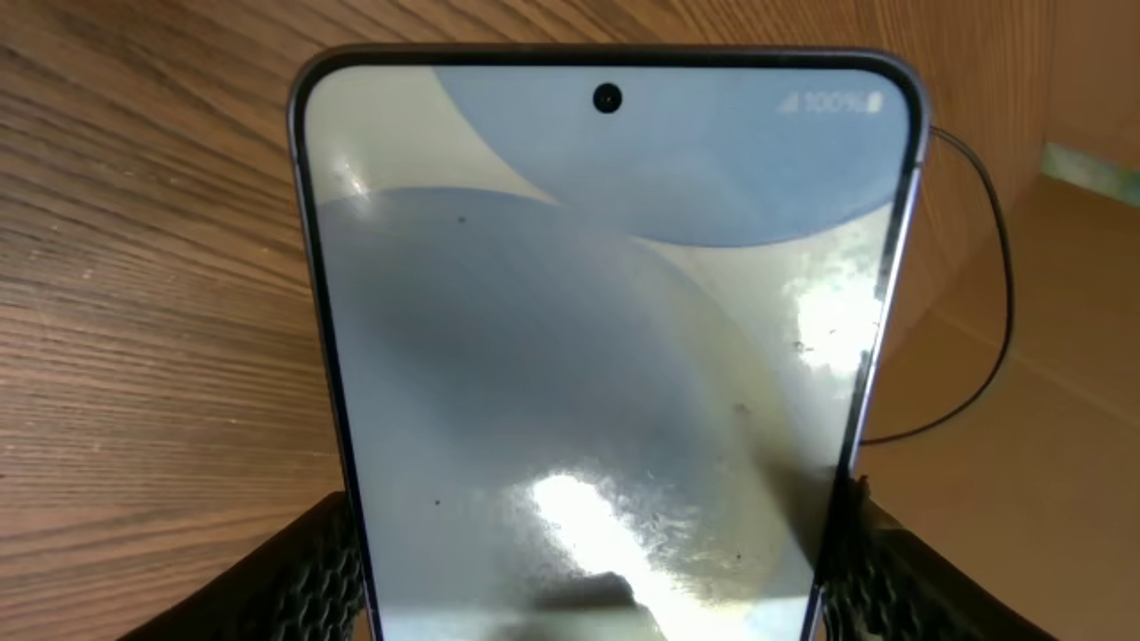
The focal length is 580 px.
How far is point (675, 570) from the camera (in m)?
0.089
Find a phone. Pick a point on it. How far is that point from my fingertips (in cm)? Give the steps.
Where the fingertips would meet: at (566, 526), depth ≈ 9.5 cm
Phone: at (608, 216), depth ≈ 6.9 cm
Forward = object depth − fingertip depth = 6.9 − 9.5 = -2.6 cm
Right of the fingertips ≈ 0.5 cm
Down from the fingertips ≈ -4.6 cm
Distance = √(forward² + right² + down²) = √((-2.6)² + 0.5² + (-4.6)²) = 5.3 cm
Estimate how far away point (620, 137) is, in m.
0.065
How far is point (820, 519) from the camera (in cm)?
8.4
